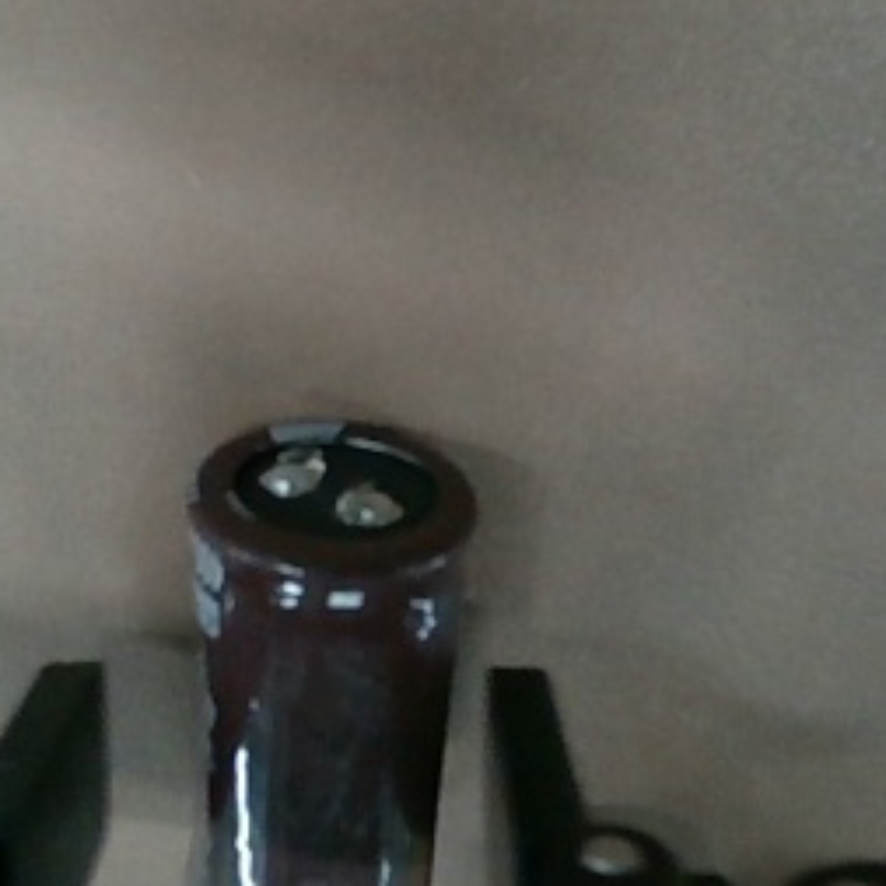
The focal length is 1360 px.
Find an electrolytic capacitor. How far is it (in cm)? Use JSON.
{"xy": [320, 719], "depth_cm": 13.5}
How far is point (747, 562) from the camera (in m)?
0.159
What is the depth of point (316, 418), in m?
0.153
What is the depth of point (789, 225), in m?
0.145
